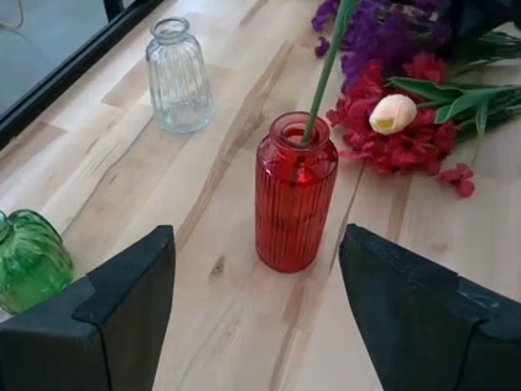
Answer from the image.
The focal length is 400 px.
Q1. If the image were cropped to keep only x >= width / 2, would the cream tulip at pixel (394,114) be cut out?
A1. no

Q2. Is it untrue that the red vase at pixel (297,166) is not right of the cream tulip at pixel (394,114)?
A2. no

